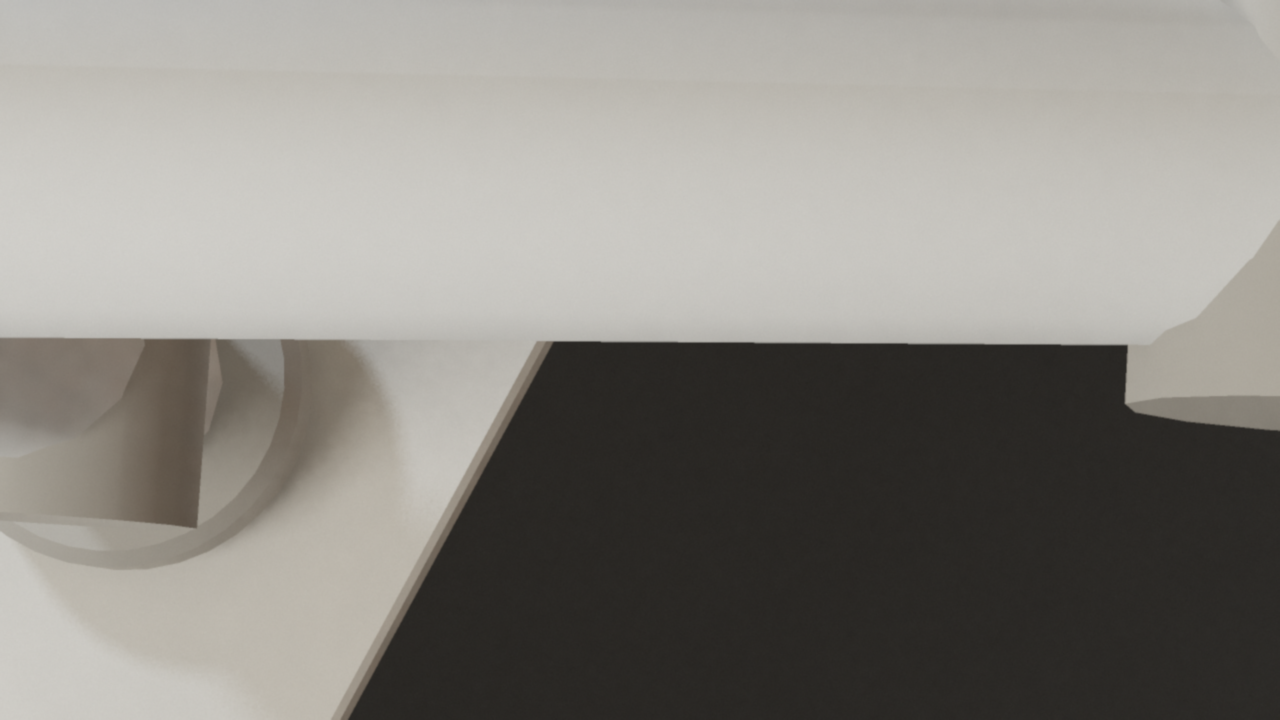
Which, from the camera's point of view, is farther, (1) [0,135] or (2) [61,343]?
(2) [61,343]

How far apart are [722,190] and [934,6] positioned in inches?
1.76

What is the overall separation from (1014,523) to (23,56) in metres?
1.266

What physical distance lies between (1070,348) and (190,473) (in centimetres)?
99.1

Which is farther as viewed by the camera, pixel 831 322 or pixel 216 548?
pixel 216 548

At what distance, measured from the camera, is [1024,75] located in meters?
0.502

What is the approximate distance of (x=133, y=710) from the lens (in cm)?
89.6

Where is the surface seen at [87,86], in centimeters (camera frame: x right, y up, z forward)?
(-7.4, 3.7, 47.1)

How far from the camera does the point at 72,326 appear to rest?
1.604 ft

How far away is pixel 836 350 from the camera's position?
1710mm

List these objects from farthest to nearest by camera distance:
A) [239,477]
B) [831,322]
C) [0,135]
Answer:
[239,477] → [831,322] → [0,135]

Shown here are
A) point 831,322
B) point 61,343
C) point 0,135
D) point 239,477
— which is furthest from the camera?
point 239,477

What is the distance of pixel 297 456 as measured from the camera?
0.896m

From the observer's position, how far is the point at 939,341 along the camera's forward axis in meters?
0.522

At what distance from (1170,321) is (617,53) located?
0.311ft

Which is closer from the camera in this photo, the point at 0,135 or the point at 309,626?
the point at 0,135

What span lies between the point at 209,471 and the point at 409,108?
1.305 ft

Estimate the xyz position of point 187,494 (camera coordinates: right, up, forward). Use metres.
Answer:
(-0.099, -0.029, 0.766)

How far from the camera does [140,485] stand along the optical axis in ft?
2.463

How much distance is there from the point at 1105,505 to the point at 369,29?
125.3 cm

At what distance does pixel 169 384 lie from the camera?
2.485 ft

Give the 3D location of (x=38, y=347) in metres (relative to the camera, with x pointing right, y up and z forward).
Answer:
(-0.116, 0.002, 0.680)

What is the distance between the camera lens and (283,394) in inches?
34.17
